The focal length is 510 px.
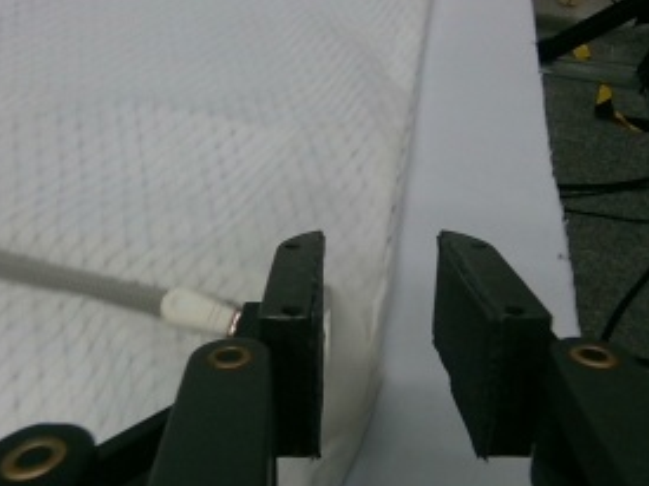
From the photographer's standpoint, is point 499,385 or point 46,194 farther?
point 46,194

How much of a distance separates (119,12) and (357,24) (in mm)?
107

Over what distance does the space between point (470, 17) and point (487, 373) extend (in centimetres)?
21.4

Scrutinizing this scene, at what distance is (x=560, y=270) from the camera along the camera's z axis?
0.157m

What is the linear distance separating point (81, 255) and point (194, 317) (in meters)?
0.042

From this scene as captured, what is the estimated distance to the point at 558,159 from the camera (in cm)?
103.4

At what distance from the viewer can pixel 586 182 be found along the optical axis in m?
0.999

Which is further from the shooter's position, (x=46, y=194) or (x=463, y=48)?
(x=463, y=48)

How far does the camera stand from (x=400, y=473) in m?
0.122

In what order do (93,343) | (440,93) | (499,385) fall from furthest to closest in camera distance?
(440,93) → (93,343) → (499,385)

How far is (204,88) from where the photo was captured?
0.203 metres

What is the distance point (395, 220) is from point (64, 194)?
107 mm

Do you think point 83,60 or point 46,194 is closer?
point 46,194

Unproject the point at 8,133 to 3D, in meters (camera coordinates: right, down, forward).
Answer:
(-0.111, -0.039, 0.182)

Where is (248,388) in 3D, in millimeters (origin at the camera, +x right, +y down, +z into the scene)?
(-9, 17, 62)

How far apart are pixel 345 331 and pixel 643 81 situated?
1.355 metres

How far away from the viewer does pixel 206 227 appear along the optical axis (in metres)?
0.162

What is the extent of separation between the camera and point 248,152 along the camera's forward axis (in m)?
0.184

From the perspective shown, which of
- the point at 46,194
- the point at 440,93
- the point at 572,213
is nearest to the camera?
the point at 46,194

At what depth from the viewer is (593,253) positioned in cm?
91.1

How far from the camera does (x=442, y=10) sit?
0.244 metres

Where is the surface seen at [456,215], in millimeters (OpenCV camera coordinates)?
(44, -9, 170)

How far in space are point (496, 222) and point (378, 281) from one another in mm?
47
